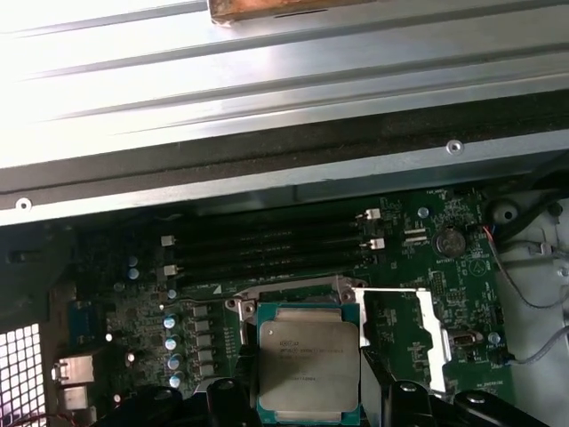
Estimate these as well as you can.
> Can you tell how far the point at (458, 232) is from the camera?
about 247 mm
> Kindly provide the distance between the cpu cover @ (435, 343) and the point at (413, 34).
about 241 mm
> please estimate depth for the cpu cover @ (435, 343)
about 196 mm
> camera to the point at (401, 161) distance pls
about 108 mm
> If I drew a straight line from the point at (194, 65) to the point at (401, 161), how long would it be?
about 241 mm
